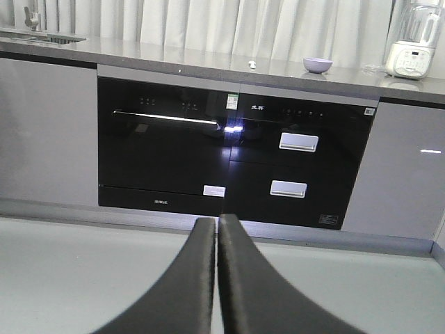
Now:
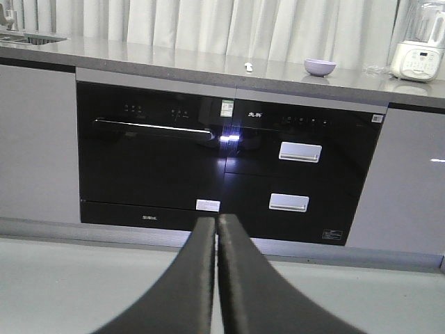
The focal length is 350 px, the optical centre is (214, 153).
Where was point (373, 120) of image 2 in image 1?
[365, 112]
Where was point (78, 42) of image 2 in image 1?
[96, 42]
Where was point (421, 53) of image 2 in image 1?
[413, 53]
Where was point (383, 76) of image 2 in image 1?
[379, 74]
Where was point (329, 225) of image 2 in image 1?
[326, 211]
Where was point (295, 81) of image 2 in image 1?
[294, 77]
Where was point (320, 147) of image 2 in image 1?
[317, 137]
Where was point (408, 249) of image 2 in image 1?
[400, 234]
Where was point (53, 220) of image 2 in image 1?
[73, 203]
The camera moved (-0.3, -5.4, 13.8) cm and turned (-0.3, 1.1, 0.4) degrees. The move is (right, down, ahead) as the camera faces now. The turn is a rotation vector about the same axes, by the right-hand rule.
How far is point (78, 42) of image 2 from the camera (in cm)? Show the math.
In image 1: (96, 42)
Lens distortion: small
With the camera's turn undone = (96, 42) rotated by (0.3, -1.1, -0.4) degrees = (87, 40)
Disparity in x = 87 - 78 = 9 px, too small to triangulate
Depth by eye ~ 157.6 cm
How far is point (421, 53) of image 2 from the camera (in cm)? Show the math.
In image 1: (413, 53)
Lens distortion: small
With the camera's turn undone = (413, 53) rotated by (0.3, -1.1, -0.4) degrees = (404, 51)
Disparity in x = 404 - 421 = -17 px
Pixels from centre = 404 - 214 = 190 px
Depth = (focal length * move right - pixels from centre * move ahead) / disparity = (350 * (-0.3) - 190 * 13.8) / (-17) = (-105 - 2622) / (-17) = -2727 / (-17) = 160.4 cm
